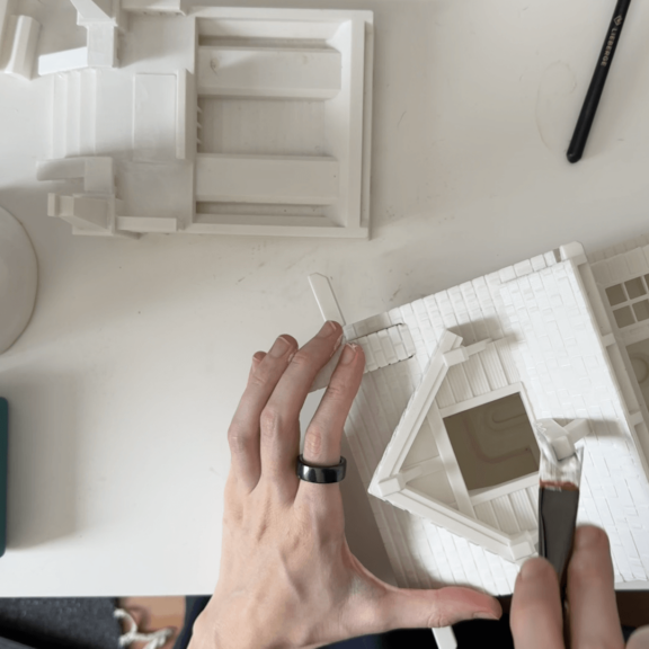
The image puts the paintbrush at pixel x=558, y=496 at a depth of 33.3 cm.
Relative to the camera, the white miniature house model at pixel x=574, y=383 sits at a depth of 35.8 cm.
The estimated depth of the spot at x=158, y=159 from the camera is 41.4 cm.
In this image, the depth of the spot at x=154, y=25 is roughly 41.6 cm.
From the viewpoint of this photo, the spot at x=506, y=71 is 43.0 cm away.
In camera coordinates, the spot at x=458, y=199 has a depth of 43.3 cm.
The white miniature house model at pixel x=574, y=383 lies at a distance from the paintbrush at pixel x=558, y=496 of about 5.7 cm.
